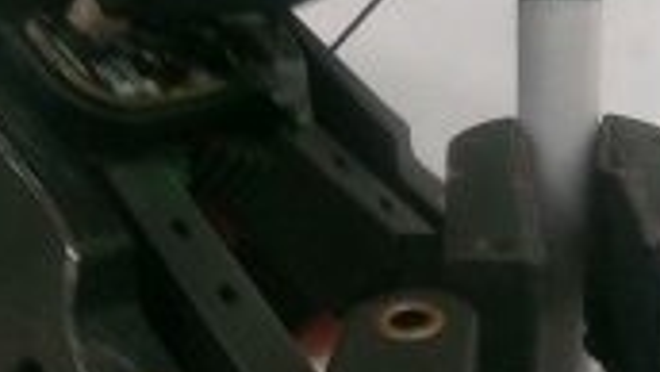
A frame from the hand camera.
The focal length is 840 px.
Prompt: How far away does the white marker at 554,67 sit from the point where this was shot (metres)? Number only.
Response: 0.100

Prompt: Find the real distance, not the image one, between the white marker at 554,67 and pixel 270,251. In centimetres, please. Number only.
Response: 7.4

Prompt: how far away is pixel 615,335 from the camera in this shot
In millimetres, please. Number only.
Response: 86

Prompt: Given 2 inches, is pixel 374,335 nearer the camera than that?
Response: no

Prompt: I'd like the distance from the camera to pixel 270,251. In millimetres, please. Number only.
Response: 157

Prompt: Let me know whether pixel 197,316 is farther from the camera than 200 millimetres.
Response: no

